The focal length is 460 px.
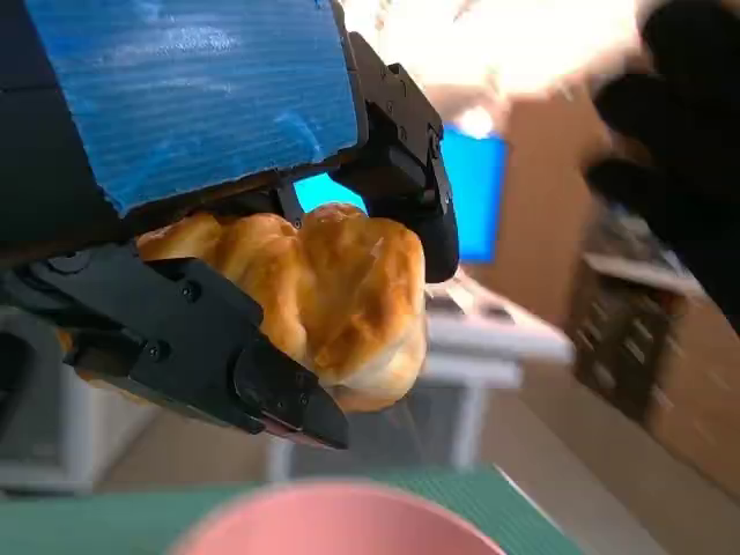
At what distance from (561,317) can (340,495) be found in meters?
2.993

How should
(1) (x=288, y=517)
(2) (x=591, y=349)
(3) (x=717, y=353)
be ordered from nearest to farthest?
1. (1) (x=288, y=517)
2. (3) (x=717, y=353)
3. (2) (x=591, y=349)

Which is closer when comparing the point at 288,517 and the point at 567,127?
the point at 288,517

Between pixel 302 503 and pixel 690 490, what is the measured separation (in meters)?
2.235

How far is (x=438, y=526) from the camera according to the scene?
0.929ft

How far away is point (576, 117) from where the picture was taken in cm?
286.9

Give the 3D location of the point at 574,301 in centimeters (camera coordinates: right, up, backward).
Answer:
(135.6, -13.7, -297.9)

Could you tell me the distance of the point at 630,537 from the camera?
1519 mm

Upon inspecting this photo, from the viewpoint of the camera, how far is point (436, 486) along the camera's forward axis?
48.4cm

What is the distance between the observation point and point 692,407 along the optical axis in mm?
2144

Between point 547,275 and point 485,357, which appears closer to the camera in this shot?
point 485,357

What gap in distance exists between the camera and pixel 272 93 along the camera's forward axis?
0.209 ft

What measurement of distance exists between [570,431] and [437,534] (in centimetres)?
227.6

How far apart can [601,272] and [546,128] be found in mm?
995

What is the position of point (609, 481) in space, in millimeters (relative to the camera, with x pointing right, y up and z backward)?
(994, -828, -1849)

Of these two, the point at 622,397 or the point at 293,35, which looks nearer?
the point at 293,35

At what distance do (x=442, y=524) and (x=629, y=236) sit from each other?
9.709ft

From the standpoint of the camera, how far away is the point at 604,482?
1830 millimetres

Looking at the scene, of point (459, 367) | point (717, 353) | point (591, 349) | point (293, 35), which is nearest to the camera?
point (293, 35)

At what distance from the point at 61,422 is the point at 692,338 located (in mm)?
2630

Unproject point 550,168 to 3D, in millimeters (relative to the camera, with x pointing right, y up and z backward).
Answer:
(1189, 732, -2943)

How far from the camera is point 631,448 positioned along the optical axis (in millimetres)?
2180

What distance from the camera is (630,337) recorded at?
256.8 cm
